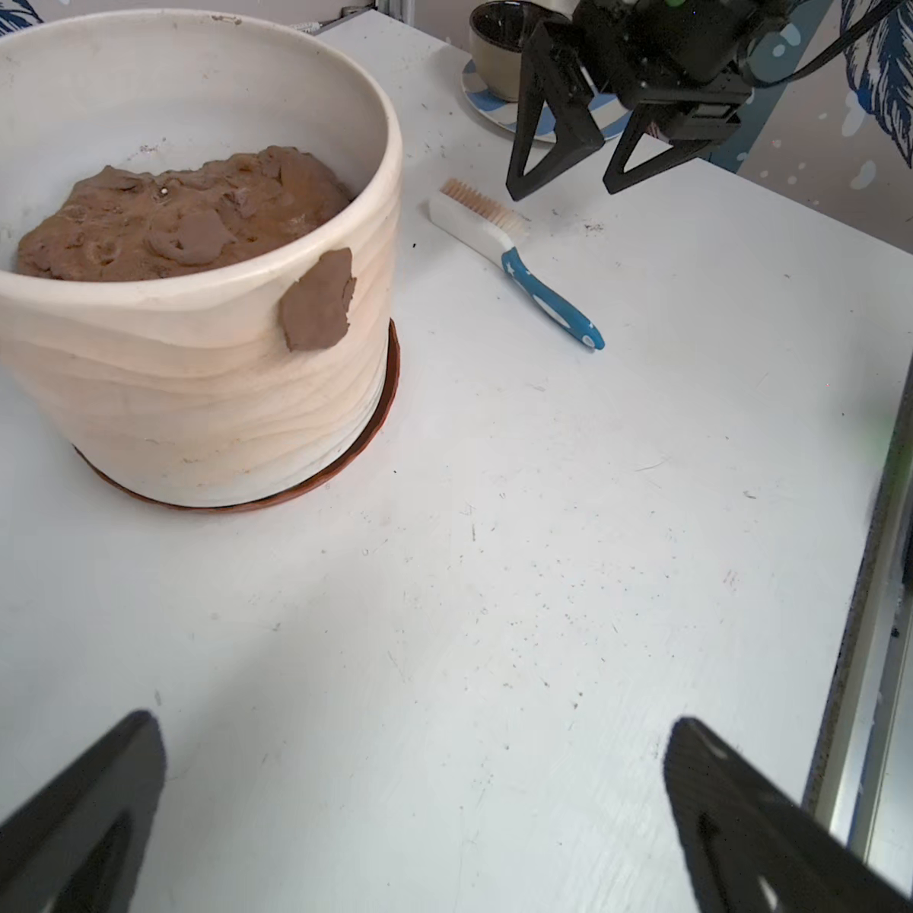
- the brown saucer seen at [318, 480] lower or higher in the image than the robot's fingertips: higher
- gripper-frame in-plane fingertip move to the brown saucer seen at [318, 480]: 5.9 centimetres left, 6.6 centimetres down
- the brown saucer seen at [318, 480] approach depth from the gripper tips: 20.1 centimetres
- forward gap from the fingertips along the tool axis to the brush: 40.3 centimetres
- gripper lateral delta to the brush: 4.0 centimetres right
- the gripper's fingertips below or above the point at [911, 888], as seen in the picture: above
